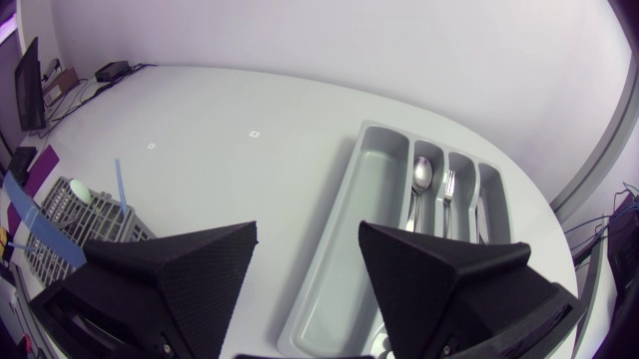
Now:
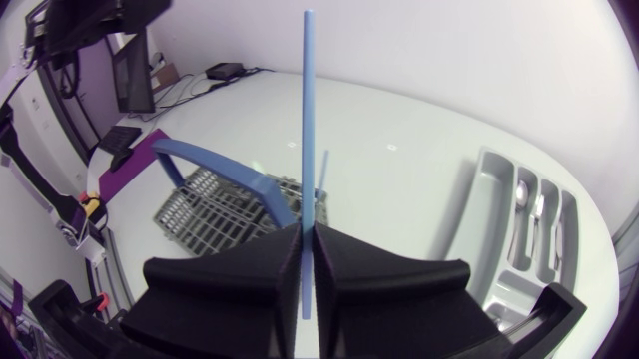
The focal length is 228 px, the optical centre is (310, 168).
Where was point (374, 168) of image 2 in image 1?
[232, 161]
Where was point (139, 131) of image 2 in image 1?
[34, 150]
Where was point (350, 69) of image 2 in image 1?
[225, 53]
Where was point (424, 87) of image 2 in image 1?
[304, 63]
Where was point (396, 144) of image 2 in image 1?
[261, 130]
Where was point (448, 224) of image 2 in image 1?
[321, 222]
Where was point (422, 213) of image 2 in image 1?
[286, 211]
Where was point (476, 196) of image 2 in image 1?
[360, 182]
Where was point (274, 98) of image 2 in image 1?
[147, 95]
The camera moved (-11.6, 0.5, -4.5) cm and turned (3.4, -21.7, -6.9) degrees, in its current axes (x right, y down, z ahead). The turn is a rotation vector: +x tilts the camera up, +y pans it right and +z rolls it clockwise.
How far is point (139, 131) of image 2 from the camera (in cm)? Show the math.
In image 1: (34, 150)
Lens distortion: too large to triangulate
Estimated depth ≈ 78.2 cm
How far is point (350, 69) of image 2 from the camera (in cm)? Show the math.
In image 1: (225, 53)
Lens distortion: too large to triangulate
Estimated depth ≈ 73.7 cm
